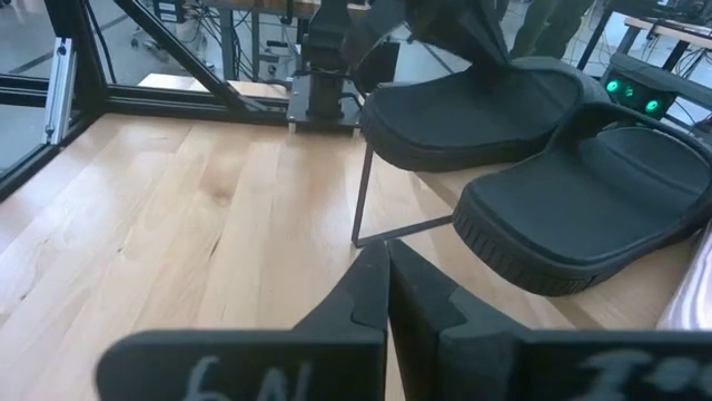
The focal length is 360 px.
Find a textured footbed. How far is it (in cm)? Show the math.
Position in the image: (453, 123)
Opposite edges: (366, 140), (604, 93)
Span in the image = sqrt((604 - 366)**2 + (140 - 93)**2) = 243 px
Actual span ~ 17.0 cm
Distance from the camera = focal length * actual span / span in the image = 360 * 17.0 / 243 = 25.2 cm
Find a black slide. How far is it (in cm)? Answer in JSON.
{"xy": [560, 217], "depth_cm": 18.1}
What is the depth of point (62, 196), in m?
0.398
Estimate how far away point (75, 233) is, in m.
0.358
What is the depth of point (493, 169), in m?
0.237
